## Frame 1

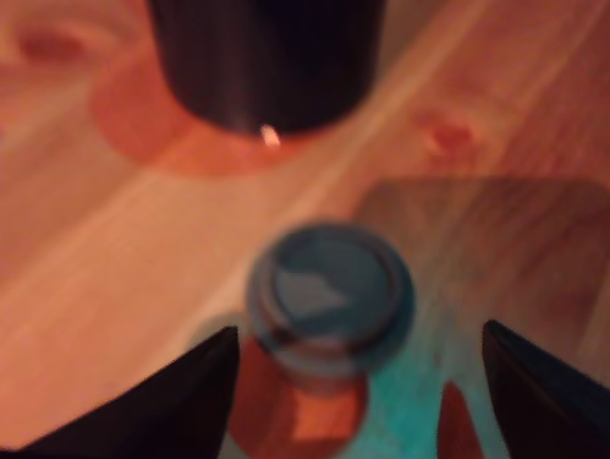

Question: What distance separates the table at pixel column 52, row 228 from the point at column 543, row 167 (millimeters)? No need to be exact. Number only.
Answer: 162

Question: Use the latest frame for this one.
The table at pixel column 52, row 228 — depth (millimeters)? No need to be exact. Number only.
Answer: 170

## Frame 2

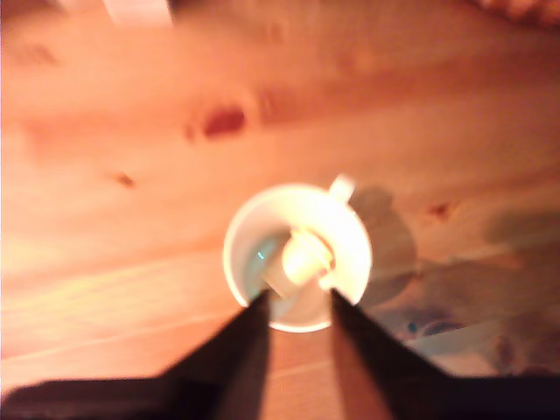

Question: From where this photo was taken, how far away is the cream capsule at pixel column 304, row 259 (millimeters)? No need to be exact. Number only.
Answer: 258

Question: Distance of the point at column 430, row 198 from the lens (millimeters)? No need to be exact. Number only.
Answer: 322

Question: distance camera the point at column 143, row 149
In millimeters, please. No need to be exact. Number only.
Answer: 320

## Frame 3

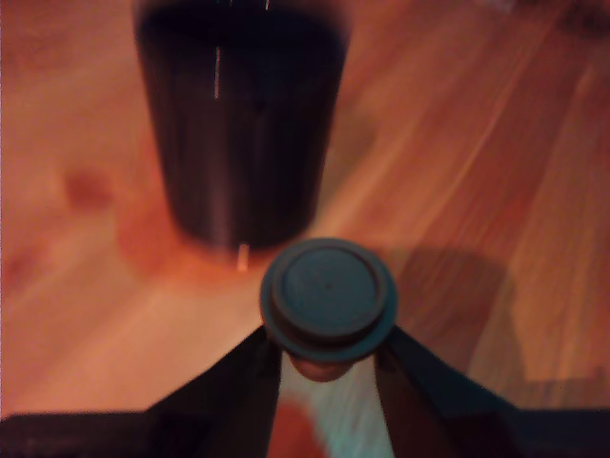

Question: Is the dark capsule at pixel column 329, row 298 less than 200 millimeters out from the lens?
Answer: yes

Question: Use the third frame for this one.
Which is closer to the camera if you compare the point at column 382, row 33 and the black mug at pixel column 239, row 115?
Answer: black mug at pixel column 239, row 115

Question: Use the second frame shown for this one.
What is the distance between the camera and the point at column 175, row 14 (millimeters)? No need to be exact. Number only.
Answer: 366

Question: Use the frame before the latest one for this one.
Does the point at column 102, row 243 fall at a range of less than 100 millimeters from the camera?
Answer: no

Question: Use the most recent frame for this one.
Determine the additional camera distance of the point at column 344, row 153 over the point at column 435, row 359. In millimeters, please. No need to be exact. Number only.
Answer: 186

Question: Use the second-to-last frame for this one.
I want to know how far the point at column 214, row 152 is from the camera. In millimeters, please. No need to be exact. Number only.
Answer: 323

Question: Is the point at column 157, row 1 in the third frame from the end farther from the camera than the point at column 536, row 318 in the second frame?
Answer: no

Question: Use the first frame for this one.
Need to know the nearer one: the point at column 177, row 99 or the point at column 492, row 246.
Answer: point at column 492, row 246

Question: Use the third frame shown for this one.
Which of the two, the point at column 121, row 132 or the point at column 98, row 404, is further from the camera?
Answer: point at column 121, row 132

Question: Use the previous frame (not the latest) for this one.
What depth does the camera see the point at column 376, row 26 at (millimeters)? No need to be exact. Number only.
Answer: 376

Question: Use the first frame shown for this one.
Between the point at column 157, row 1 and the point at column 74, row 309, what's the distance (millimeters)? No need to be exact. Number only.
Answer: 92

